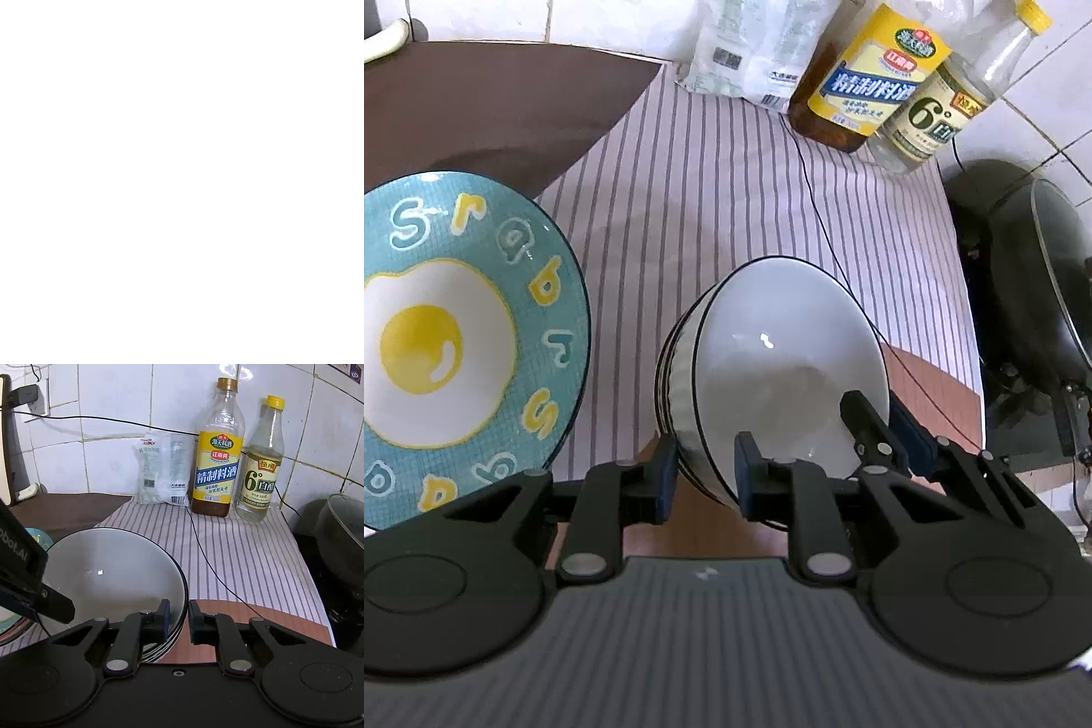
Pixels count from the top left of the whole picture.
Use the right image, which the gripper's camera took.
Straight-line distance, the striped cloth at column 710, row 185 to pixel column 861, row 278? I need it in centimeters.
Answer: 14.2 cm
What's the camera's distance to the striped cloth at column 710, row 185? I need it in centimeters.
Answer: 29.5 cm
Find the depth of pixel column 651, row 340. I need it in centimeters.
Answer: 25.2 cm
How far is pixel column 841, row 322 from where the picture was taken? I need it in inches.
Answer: 7.6 in
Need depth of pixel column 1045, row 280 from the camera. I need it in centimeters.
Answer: 31.0 cm
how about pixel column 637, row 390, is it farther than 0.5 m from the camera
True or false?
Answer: false
